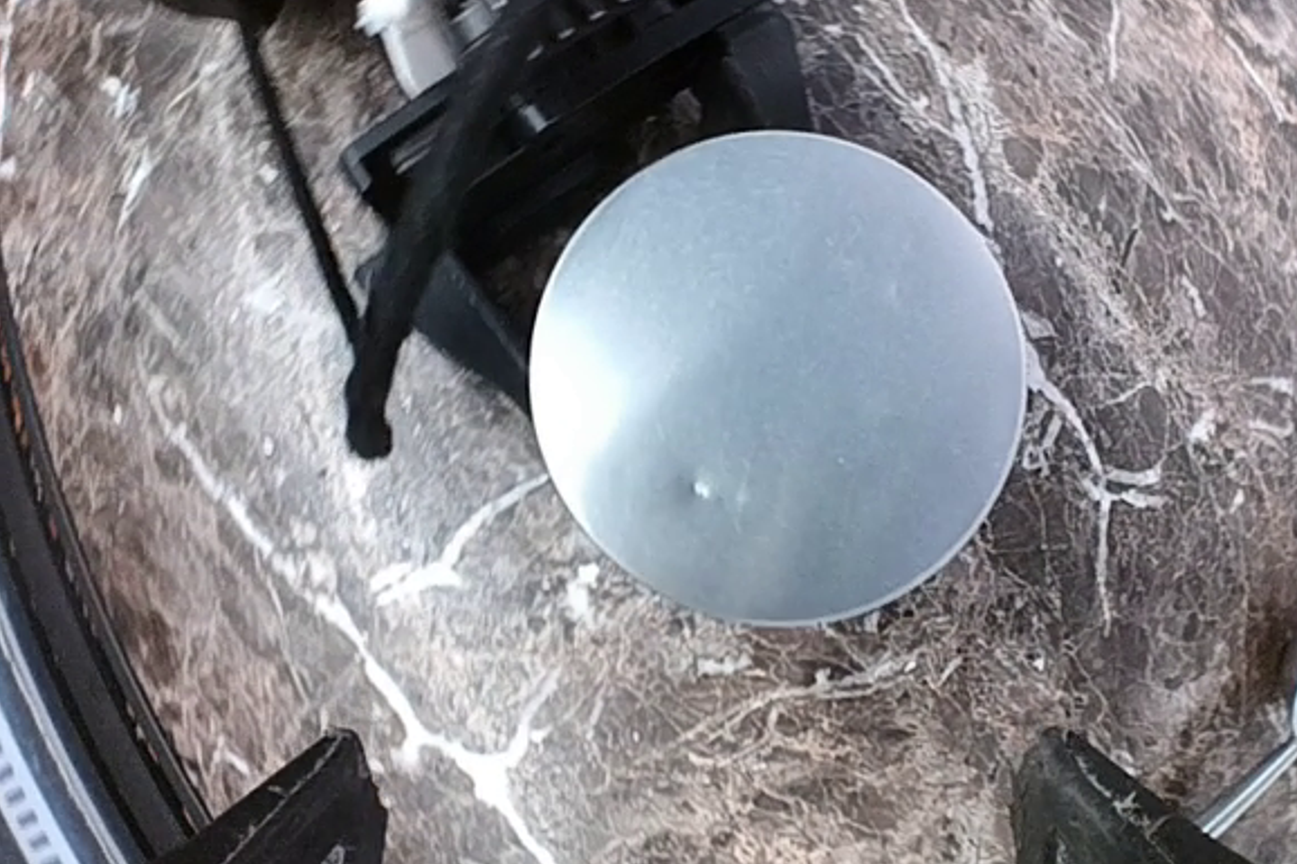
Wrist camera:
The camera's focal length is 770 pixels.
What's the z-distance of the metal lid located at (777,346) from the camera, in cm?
12.9 cm.
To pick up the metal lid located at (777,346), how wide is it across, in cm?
Around 8.5 cm, I'd say.
